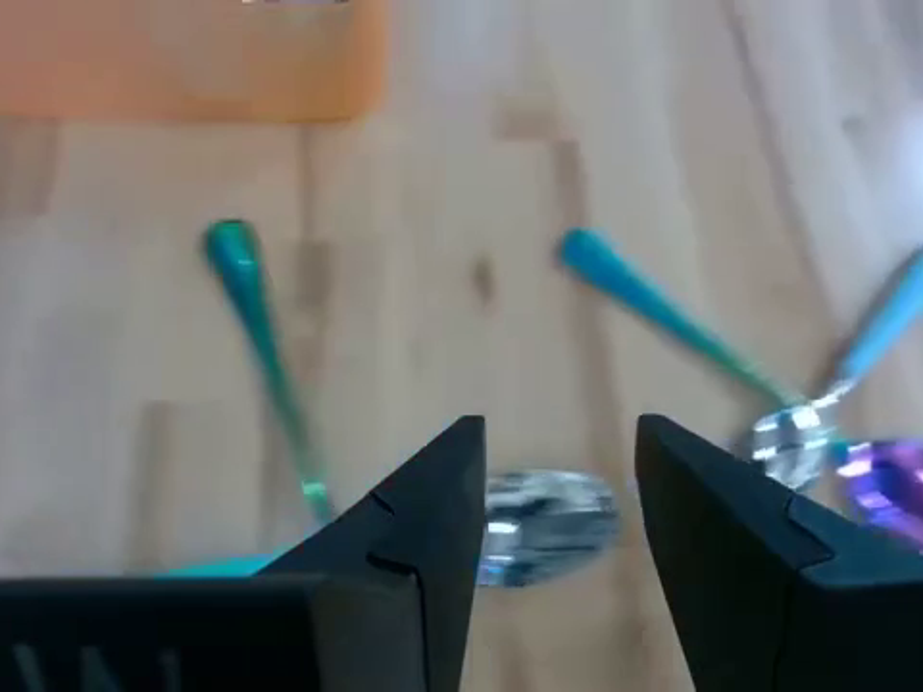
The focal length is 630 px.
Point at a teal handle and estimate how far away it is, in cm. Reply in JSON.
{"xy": [589, 256], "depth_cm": 25.9}
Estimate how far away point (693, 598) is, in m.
0.083
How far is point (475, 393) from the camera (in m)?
0.239
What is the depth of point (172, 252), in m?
0.247
